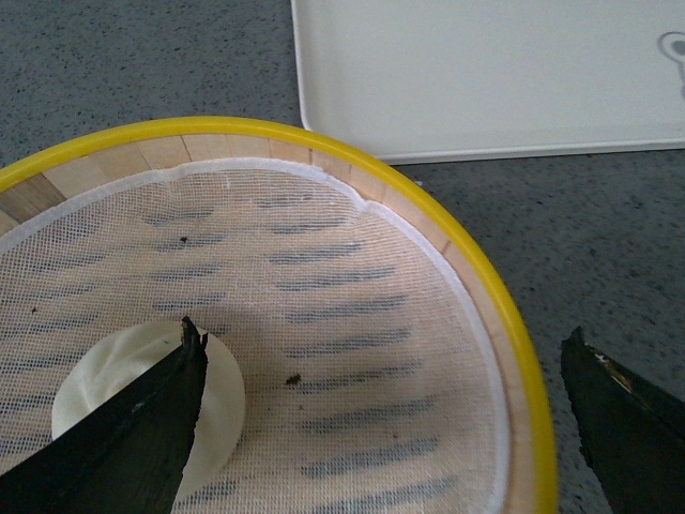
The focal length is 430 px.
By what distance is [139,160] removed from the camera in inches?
6.66

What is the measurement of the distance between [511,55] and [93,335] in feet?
0.993

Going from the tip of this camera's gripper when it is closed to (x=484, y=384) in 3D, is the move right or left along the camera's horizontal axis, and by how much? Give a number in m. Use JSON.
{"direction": "right", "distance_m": 0.038}

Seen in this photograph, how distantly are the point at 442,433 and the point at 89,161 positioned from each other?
164mm

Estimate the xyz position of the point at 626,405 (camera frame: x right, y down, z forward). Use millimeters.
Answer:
(53, 26, 79)

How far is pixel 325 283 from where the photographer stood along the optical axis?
17.7 cm

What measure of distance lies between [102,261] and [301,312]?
0.279ft

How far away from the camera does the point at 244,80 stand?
0.859ft

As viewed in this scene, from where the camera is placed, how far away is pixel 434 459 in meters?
0.146

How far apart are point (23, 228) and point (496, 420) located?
0.612 ft

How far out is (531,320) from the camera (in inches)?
8.16

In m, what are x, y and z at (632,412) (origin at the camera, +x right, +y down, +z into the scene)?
(0.053, 0.027, 0.077)

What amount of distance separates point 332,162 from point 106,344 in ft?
0.334

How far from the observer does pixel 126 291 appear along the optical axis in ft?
0.559

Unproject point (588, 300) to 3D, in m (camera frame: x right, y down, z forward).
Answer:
(0.124, 0.019, 0.214)

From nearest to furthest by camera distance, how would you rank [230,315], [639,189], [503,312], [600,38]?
[503,312], [230,315], [639,189], [600,38]

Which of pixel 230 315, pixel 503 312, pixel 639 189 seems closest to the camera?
pixel 503 312

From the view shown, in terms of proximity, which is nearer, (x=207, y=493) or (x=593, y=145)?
(x=207, y=493)

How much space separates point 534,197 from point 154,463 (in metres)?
0.227

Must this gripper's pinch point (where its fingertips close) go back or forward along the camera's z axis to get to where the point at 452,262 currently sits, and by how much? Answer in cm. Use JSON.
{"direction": "forward", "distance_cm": 5.0}

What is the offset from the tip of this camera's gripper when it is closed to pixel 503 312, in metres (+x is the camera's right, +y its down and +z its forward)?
(0.044, -0.005, 0.037)

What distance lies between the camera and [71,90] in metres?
0.254

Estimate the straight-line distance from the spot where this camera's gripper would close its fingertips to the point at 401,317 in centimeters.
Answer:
6.9

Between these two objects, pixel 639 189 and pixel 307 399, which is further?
pixel 639 189

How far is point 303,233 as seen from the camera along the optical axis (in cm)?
18.5

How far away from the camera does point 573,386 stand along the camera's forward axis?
0.312 ft
